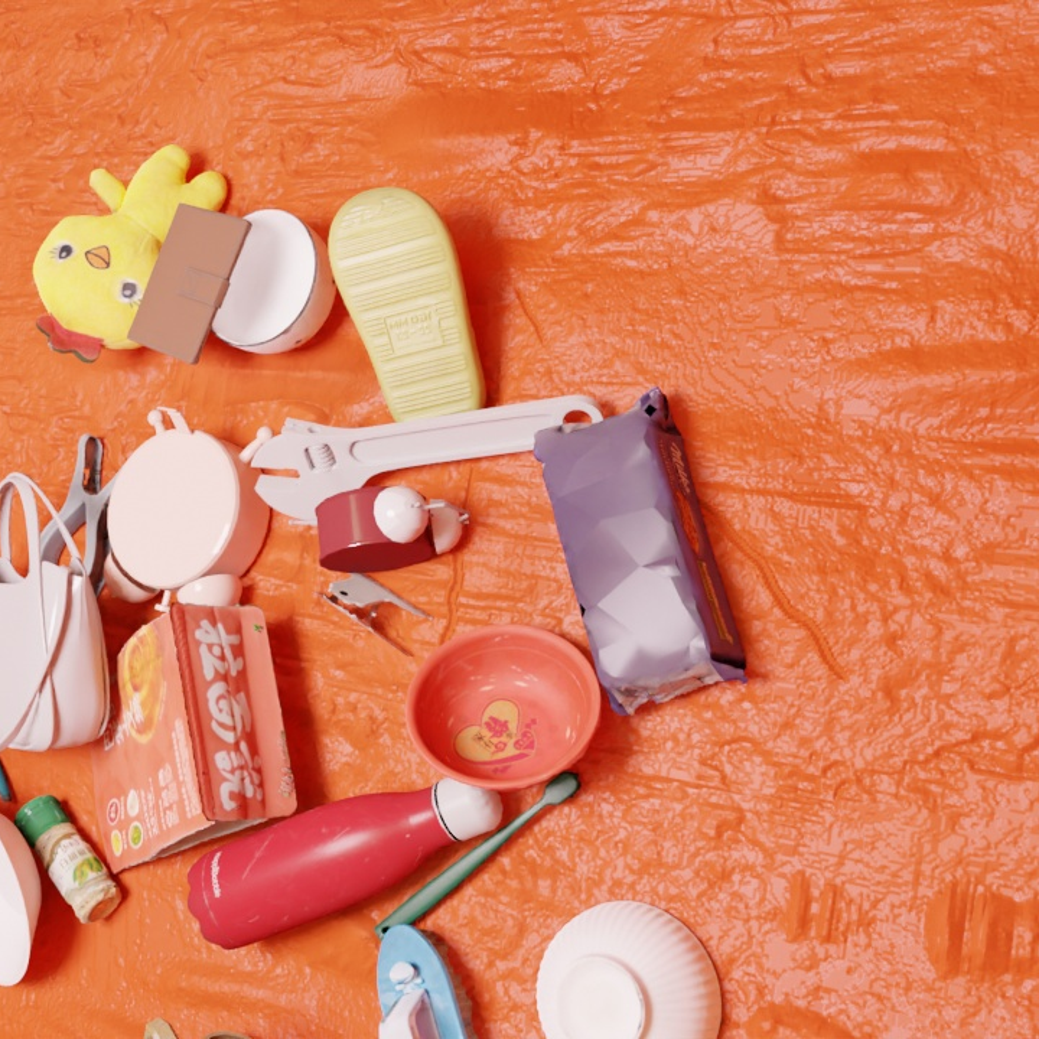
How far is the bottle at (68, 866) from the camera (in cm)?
107.5
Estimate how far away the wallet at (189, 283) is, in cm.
105.8
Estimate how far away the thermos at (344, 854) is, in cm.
93.2
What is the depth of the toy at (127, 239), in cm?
113.2
